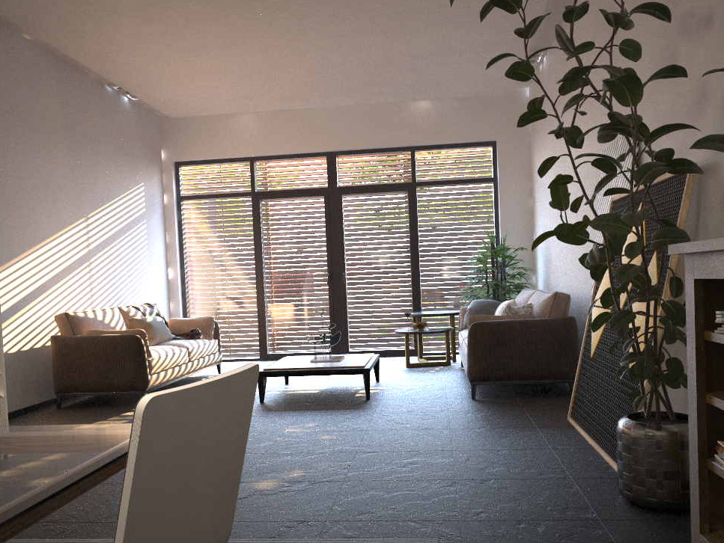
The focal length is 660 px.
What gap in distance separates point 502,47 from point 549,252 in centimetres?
236

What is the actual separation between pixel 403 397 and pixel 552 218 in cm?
291

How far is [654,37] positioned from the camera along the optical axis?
403 centimetres

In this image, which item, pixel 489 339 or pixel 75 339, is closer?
pixel 489 339

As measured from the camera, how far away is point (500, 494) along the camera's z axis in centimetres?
321

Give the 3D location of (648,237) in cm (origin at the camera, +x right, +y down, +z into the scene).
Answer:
(164, -19, 380)

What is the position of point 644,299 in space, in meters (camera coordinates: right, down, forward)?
(1.42, 0.14, 3.33)

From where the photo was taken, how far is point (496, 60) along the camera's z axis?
3.71 metres

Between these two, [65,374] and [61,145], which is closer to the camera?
[65,374]

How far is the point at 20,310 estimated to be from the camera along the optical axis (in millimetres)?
6075

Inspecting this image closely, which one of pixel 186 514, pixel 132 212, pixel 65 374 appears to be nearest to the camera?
pixel 186 514

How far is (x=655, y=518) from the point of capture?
9.21 ft

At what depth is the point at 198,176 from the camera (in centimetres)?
967

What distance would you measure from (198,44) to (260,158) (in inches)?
120

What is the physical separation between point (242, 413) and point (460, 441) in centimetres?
317

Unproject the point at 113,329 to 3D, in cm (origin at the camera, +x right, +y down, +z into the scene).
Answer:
(-255, 60, 678)

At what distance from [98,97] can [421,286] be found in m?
4.71

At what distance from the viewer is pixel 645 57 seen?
13.8ft

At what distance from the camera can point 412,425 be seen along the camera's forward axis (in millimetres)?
4823

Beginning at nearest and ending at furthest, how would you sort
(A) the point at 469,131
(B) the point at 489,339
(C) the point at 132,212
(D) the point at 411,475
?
1. (D) the point at 411,475
2. (B) the point at 489,339
3. (C) the point at 132,212
4. (A) the point at 469,131

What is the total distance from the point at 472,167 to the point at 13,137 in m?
5.65

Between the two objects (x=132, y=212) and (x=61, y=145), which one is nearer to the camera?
(x=61, y=145)

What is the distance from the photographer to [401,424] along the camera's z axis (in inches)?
193
